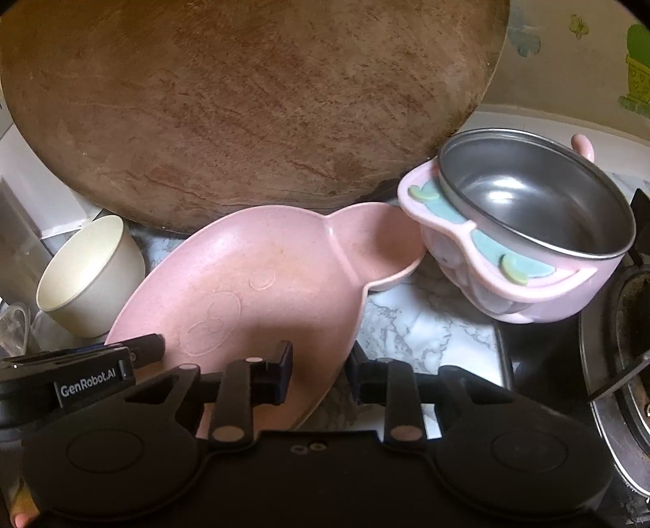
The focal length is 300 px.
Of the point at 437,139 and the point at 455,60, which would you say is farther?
the point at 437,139

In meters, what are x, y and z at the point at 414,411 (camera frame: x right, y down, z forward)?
(0.023, 0.033, 0.065)

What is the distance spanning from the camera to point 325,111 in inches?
6.85

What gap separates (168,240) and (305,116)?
7.78 inches

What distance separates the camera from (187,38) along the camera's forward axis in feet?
0.42

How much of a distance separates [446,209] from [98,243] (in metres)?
0.31

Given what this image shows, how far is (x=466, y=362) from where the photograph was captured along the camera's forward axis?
0.516ft

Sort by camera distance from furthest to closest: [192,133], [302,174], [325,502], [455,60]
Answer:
[302,174]
[192,133]
[455,60]
[325,502]

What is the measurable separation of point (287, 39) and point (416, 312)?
18.6 cm

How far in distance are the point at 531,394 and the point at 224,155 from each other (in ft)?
0.83

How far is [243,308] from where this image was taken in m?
0.19

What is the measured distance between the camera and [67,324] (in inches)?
7.39

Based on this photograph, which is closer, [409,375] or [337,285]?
[409,375]

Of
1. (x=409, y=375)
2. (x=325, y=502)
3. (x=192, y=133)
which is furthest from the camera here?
(x=192, y=133)

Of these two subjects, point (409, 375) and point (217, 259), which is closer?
point (409, 375)

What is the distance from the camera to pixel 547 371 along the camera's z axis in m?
0.13

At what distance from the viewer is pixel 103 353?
4.43 inches

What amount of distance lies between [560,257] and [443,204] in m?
0.06

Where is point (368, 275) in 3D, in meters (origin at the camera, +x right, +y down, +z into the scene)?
(0.030, 0.000, 0.181)

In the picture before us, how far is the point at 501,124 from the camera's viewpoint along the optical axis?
0.858 feet

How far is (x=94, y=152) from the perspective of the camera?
18.1 cm

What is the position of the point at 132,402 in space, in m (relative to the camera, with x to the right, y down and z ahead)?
(-0.051, 0.034, 0.065)

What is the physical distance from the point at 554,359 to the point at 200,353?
0.728 feet
